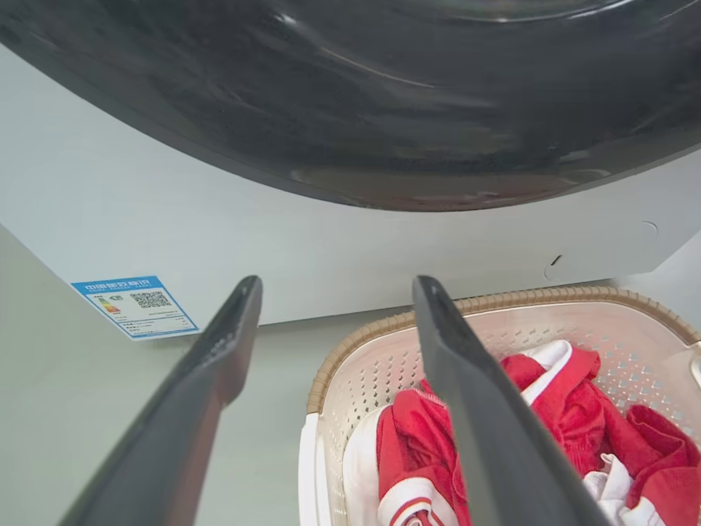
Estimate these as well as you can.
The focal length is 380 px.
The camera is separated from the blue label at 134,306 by 13 in.
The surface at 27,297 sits 18 in from the camera.
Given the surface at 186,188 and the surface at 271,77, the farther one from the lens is the surface at 186,188.
